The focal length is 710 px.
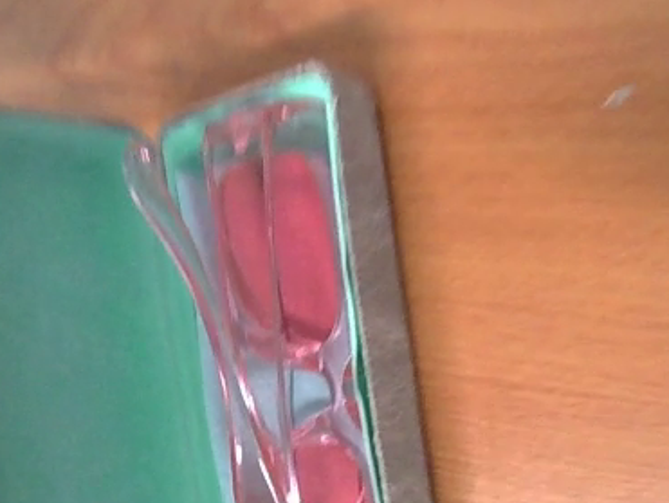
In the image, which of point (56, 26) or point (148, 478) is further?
point (56, 26)

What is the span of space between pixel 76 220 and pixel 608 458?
0.451ft

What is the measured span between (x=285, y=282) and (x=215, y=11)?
8.1 cm

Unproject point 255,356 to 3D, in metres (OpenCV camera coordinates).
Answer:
(-0.022, 0.029, 0.194)

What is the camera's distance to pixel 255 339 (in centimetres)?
19.3

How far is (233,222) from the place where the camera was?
0.193m

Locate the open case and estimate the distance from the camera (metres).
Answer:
[58,410], 0.167 metres

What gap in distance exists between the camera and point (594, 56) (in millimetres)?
140

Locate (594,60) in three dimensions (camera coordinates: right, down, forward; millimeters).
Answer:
(51, -38, 140)

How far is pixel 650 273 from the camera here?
0.136 m

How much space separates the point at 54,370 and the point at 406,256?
0.088 metres

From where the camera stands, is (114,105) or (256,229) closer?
(256,229)

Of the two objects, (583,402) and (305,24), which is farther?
(305,24)

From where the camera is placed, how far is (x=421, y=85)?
165 mm

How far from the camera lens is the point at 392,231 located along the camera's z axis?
0.169 m

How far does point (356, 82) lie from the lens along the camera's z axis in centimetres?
16.6

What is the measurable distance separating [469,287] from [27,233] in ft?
0.339

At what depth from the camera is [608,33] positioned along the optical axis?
138 millimetres
